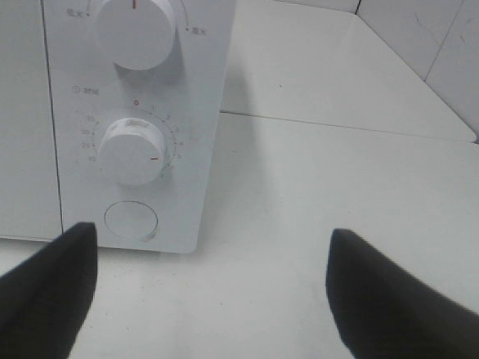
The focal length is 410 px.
What's the along-axis gap between the gripper tips and the round control located at x=136, y=15? Answer in a sentence.
Answer: The approach depth from the fingertips to the round control located at x=136, y=15 is about 3.8 in.
What is the lateral distance, with direction, from the gripper tips to the round control located at x=136, y=15? Answer in a sentence.
Answer: The left/right displacement of the round control located at x=136, y=15 relative to the tool tip is 1.4 in left.
What's the image-vertical offset of the round control located at x=136, y=15 from the gripper's line in the wrist camera? Answer in a sentence.
Answer: The up/down move of the end effector in its own frame that lines it up with the round control located at x=136, y=15 is 2.4 in up.
